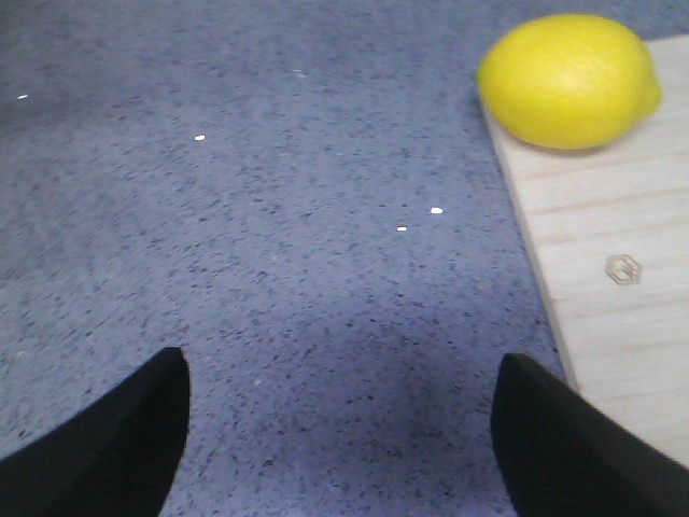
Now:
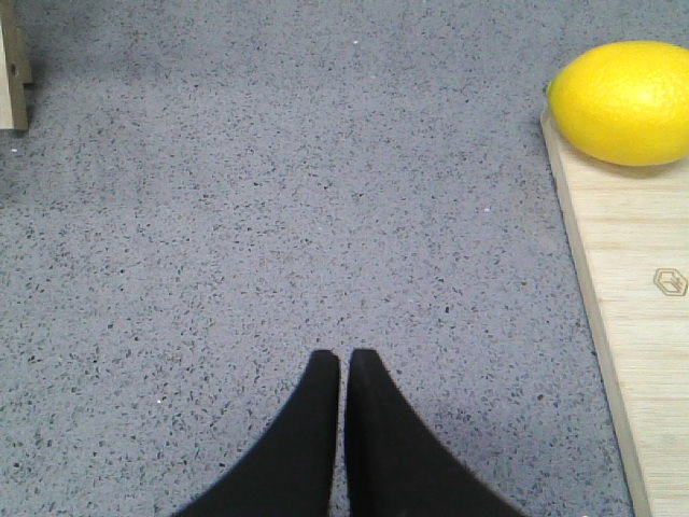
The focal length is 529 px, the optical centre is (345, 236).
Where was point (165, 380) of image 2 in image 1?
hidden
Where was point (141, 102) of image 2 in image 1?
[69, 147]
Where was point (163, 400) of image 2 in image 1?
hidden
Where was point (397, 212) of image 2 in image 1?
[348, 228]
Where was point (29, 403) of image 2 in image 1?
hidden
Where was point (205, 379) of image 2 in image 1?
hidden
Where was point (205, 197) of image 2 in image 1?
[154, 242]
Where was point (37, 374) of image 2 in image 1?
hidden
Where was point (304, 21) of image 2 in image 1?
[222, 19]
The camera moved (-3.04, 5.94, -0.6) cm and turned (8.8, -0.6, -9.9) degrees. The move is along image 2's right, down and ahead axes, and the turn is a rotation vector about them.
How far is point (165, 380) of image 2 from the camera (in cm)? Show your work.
In image 1: hidden, so can't triangulate
Depth ~ 27.2 cm
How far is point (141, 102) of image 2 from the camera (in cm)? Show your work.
In image 1: (69, 147)
Lens distortion: small
Corrected for the turn = (69, 147) rotated by (-8.8, 0.6, 9.9) degrees = (93, 185)
Parallax in y = 185 - 102 = 83 px
Pixels from centre = 185 - 236 = -51 px
Depth = (focal length * move down - pixels from centre * move ahead) / parallax = (529 * 5.94 - (-51) * (-0.6)) / 83 = (3142.26 - 30.6) / 83 = 3111.66 / 83 = 37.5 cm
